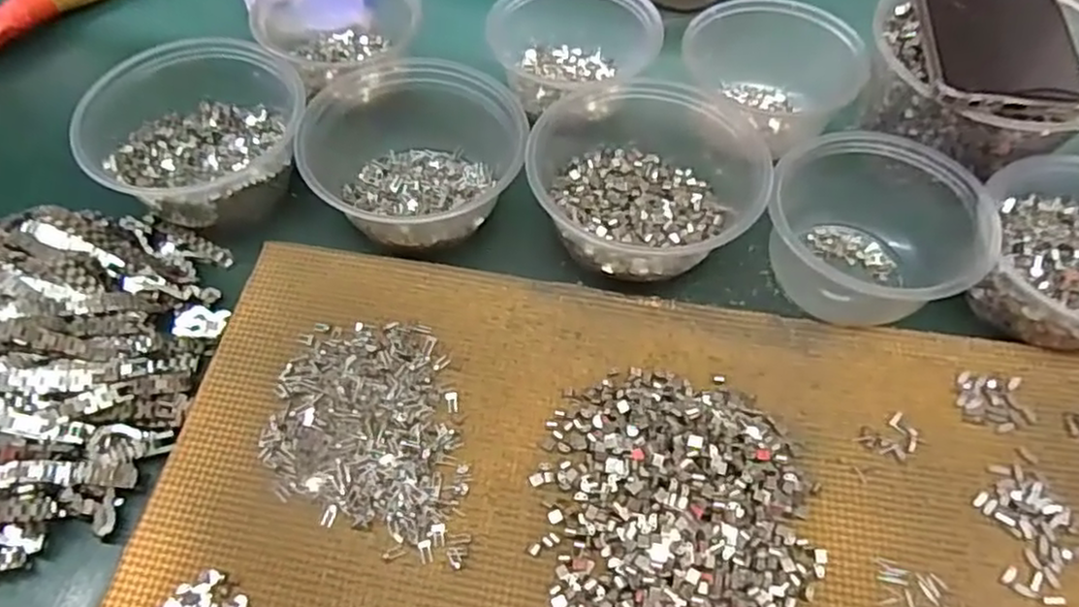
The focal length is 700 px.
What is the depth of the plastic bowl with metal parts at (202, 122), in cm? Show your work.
Opposite edges: (68, 131), (296, 131)
True span ≈ 14.6 cm
Span in the image = 296 - 68 = 228 px
Depth = focal length * true span / span in the image = 700 * 14.6 / 228 = 44.8 cm
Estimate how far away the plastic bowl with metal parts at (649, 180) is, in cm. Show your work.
Opposite edges: (526, 176), (774, 176)
True span ≈ 15.3 cm
Span in the image = 774 - 526 = 248 px
Depth = focal length * true span / span in the image = 700 * 15.3 / 248 = 43.2 cm
